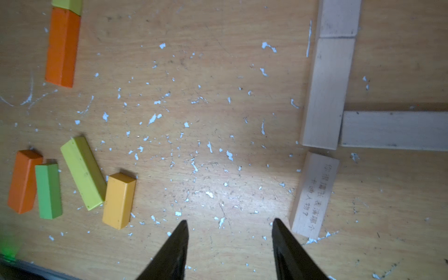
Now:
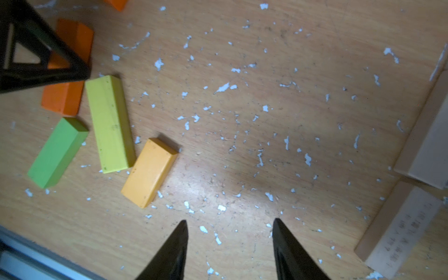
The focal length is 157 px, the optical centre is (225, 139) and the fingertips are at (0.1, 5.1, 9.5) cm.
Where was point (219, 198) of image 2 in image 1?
[174, 206]
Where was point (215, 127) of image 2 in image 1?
[155, 151]
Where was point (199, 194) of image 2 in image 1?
[159, 207]
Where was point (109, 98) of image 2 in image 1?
[77, 154]
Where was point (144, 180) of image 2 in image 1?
[115, 208]
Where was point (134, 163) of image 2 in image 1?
[105, 197]
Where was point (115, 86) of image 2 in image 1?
[79, 144]
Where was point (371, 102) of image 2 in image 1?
[264, 91]
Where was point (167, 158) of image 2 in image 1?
[125, 187]
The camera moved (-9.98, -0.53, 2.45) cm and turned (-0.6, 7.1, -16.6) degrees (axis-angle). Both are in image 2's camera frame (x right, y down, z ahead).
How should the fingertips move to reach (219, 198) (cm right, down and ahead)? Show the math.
Same point in image 1: (174, 206)
Lens distortion: small
Corrected for the turn = (174, 206) rotated by (0.6, -7.1, 16.6) degrees = (134, 187)
Parallax in x = 134 - 219 = -85 px
Pixels from centre = 134 - 225 = -91 px
Depth = (focal length * move right - pixels from centre * move ahead) / parallax = (157 * (-9.98) - (-91) * 2.45) / (-85) = (-1566.86 - (-222.95)) / (-85) = -1343.91 / (-85) = 15.8 cm
Right of the camera: about -0.6 cm
Down from the camera: about 5.6 cm
From the fingertips = (right, down, depth) - fingertips = (-0.6, 5.6, 15.8) - (0.1, 5.1, 9.5) = (-0.7, 0.5, 6.3) cm
Is that point where the fingertips would close? no
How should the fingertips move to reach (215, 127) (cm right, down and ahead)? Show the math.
Same point in image 1: (155, 151)
Lens distortion: small
Corrected for the turn = (155, 151) rotated by (0.6, -7.1, 16.6) degrees = (130, 125)
Parallax in x = 130 - 215 = -85 px
Pixels from centre = 130 - 225 = -95 px
Depth = (focal length * move right - pixels from centre * move ahead) / parallax = (157 * (-9.98) - (-95) * 2.45) / (-85) = (-1566.86 - (-232.75)) / (-85) = -1334.11 / (-85) = 15.7 cm
Right of the camera = (x - centre x) * depth / focal length = (215 - 225) * 15.7 / 157 = -1.0 cm
Down from the camera = (y - centre y) * depth / focal length = (127 - 139) * 15.7 / 157 = -1.2 cm
From the fingertips = (right, down, depth) - fingertips = (-1.0, -1.2, 15.7) - (0.1, 5.1, 9.5) = (-1.1, -6.3, 6.2) cm
Is that point where the fingertips would close? no
